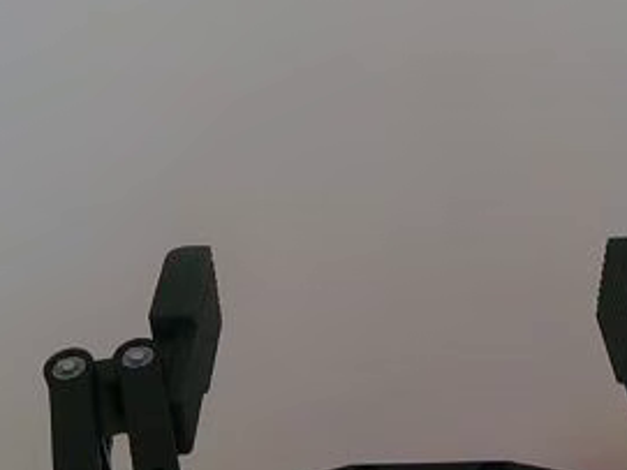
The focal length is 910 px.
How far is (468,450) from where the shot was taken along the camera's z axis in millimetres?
463

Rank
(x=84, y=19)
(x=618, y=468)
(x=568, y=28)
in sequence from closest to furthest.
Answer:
(x=84, y=19)
(x=568, y=28)
(x=618, y=468)

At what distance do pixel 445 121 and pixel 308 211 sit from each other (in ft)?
0.242

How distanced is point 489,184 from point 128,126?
0.167 m

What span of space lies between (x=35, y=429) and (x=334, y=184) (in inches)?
6.23

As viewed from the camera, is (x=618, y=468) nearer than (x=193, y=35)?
No

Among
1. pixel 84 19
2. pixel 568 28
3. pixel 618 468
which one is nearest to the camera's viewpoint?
pixel 84 19

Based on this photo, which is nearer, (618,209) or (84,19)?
(84,19)

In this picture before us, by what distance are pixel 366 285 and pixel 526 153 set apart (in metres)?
0.097

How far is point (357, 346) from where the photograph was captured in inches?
16.78

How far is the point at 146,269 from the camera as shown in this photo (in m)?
0.385

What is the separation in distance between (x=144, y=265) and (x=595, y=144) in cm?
21.8

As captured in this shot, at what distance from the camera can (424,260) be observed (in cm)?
42.5

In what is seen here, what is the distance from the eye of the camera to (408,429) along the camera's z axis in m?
0.448

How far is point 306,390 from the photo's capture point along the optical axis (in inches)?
16.68

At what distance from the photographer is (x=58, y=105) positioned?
35.6cm

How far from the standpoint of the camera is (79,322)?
0.381 m

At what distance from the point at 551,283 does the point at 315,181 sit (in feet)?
0.453

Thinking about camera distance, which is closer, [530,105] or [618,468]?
[530,105]

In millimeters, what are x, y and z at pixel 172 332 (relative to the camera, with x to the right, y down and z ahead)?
(-25, 17, 166)

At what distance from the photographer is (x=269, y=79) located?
1.239 feet

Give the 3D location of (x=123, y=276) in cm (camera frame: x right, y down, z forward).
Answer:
(-7.7, 1.6, 38.2)

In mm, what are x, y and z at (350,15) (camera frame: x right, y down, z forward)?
(16, -93, 378)
